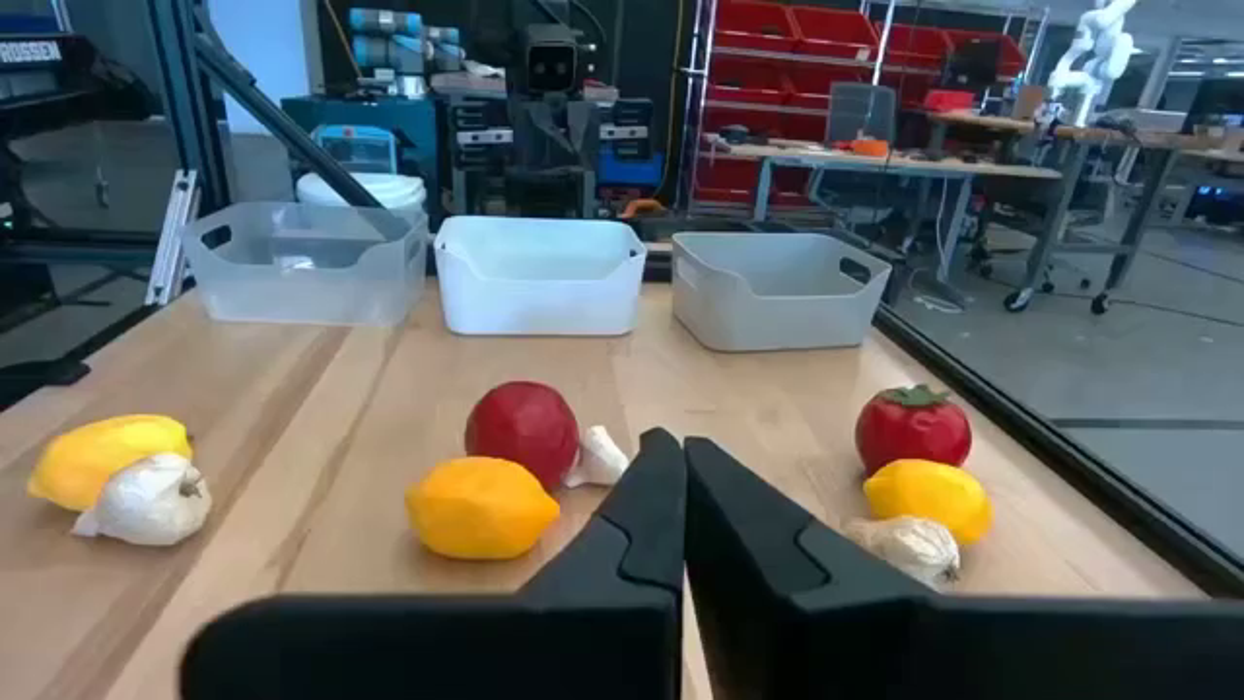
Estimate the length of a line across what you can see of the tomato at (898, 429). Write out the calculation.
Physical size ~ 6.9 cm
Endpoints: (857, 434), (969, 422)
Apparent size = sqrt((969 - 857)**2 + (434 - 422)**2) = 113 px
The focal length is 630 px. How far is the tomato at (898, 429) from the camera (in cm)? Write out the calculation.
Depth = focal length * physical size / apparent size = 630 * 6.9 / 113 = 38.5 cm
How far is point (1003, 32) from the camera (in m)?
4.094
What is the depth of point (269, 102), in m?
0.634
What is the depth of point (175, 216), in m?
0.630
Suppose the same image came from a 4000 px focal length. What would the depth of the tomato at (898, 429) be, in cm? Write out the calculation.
Depth = focal length * physical size / apparent size = 4000 * 6.9 / 113 = 244.2 cm
